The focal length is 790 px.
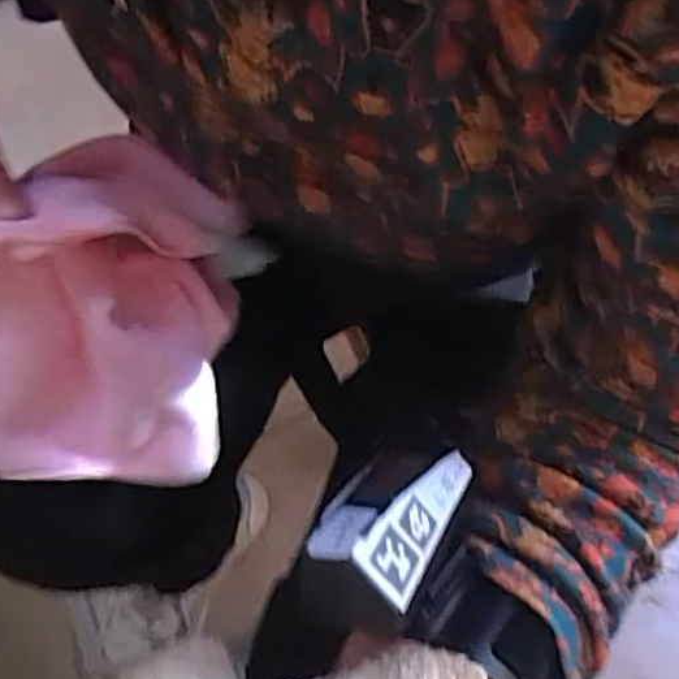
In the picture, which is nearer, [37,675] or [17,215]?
[17,215]

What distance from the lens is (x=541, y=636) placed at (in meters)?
0.231

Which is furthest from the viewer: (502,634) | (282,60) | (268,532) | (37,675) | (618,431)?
(268,532)

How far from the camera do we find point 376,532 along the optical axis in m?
0.223

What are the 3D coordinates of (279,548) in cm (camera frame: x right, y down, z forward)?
(-6.6, 23.1, 86.2)

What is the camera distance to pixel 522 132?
196 millimetres

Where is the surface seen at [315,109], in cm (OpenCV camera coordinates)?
(-0.6, -5.9, 21.1)

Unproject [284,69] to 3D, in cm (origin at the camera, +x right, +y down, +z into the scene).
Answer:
(-1.4, -6.8, 20.7)

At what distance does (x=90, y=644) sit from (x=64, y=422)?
0.460 m

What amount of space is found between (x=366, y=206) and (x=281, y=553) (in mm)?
641

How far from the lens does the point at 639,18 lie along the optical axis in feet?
0.544

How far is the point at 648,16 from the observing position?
163mm

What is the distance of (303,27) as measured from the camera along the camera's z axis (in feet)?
0.650

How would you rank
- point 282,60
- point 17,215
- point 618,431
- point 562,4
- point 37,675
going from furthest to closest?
point 37,675, point 17,215, point 618,431, point 282,60, point 562,4

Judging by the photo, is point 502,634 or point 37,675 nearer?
point 502,634

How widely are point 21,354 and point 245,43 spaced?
22.4 centimetres

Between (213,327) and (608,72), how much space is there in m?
0.293

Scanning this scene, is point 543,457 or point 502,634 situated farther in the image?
point 543,457

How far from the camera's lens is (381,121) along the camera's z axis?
205 millimetres

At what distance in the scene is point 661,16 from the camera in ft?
0.527

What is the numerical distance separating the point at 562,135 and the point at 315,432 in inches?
27.36

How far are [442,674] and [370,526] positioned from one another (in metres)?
0.047

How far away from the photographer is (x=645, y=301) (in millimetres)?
228
